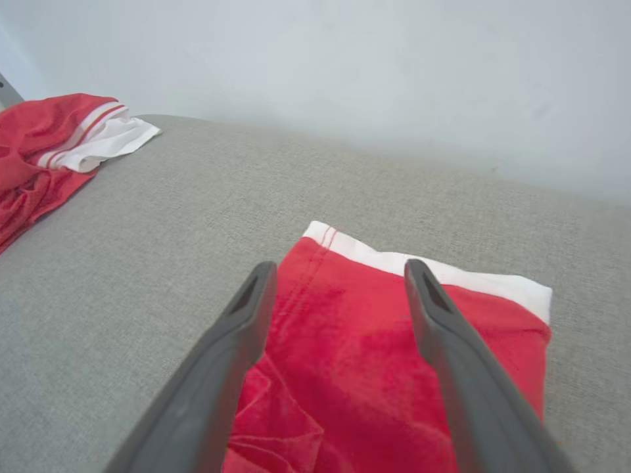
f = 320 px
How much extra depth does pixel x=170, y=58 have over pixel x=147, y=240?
Pixel x=170, y=58 is more remote from the camera than pixel x=147, y=240 by 29.2 cm.

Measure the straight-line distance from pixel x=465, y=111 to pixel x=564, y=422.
The direct distance between pixel x=465, y=111 and pixel x=564, y=422 works out to 35.2 cm.

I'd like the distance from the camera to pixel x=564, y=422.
Along the camera's viewing axis, pixel x=564, y=422 is 14.1 cm out.

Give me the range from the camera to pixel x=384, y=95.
As far as I can tell, pixel x=384, y=95 is 42.4 cm from the camera.

